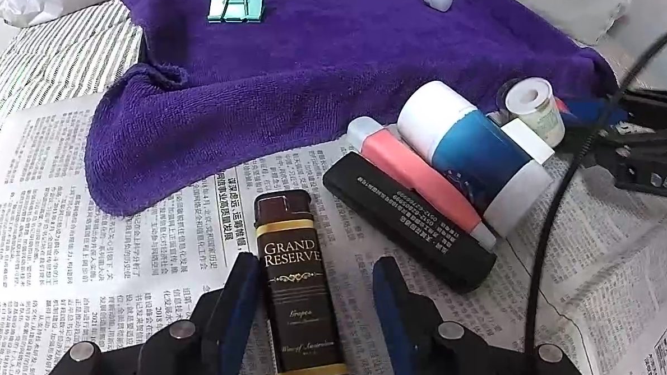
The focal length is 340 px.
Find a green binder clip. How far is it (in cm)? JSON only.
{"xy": [230, 4], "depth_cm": 23.6}
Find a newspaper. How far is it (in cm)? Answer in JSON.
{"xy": [55, 273], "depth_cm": 11.1}
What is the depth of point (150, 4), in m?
0.20
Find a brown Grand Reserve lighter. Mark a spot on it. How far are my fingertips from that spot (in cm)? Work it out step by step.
Where the fingertips would meet: pixel (315, 267), depth ~ 13.1 cm
Brown Grand Reserve lighter: pixel (304, 336), depth ~ 9.9 cm
Forward = object depth - fingertip depth = 9.9 - 13.1 = -3.2 cm
Right of the fingertips ~ -0.3 cm
Down from the fingertips ~ 1.5 cm
Total distance = sqrt(forward**2 + right**2 + down**2) = sqrt((-3.2)**2 + (-0.3)**2 + 1.5**2) = 3.5 cm
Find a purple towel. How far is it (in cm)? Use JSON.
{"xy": [348, 37], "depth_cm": 23.2}
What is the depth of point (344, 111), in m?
0.16
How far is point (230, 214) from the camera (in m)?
0.14
